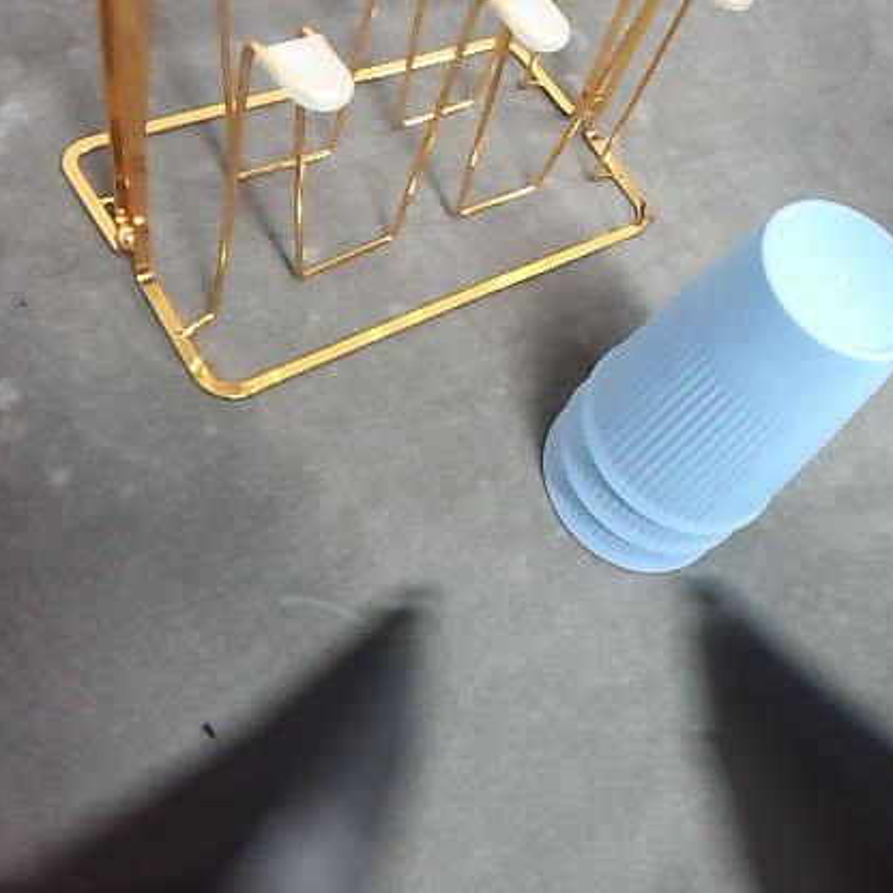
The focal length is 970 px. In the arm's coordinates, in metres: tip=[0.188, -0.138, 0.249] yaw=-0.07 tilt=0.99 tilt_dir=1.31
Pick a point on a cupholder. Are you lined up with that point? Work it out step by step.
Cupholder: pixel (125, 78)
Where the gripper would land if lowered straight down: (356, 882)
Offset right in the picture ≈ -0.109 m
Offset up in the picture ≈ 0.208 m
Picture right, in the arm's axes = (cos(yaw), sin(yaw)) = (cos(-0.07), sin(-0.07)) = (0.998, -0.070)
Picture up, in the arm's axes = (-sin(yaw), cos(yaw)) = (0.070, 0.998)
Move = offset right · picture right + offset up · picture up = -0.109 · (0.998, -0.070) + 0.208 · (0.070, 0.998) = (-0.094, 0.215) m
Goal = tip + move = (0.188, -0.138) + (-0.094, 0.215) = (0.094, 0.077) m
Length of the move = √((-0.094)² + 0.215²) = 0.235 m
Lined up (within 0.02 m)? 0.235 ≥ 0.02, so no
